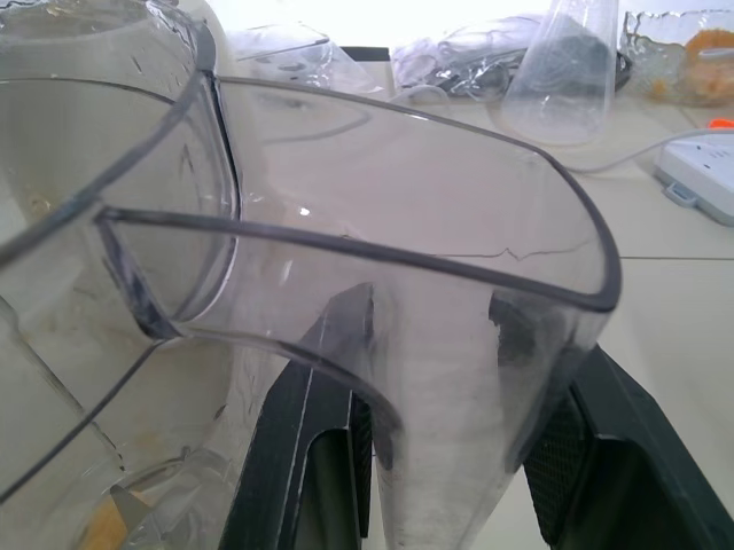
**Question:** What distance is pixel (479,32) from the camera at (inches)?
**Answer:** 18.3

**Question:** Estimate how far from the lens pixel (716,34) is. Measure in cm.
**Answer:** 45.8

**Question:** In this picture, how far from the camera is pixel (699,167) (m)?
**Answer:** 0.328

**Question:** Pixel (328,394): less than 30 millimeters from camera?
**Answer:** Nope.

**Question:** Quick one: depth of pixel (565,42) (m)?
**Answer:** 0.392

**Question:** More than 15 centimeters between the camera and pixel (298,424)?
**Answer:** Nope.

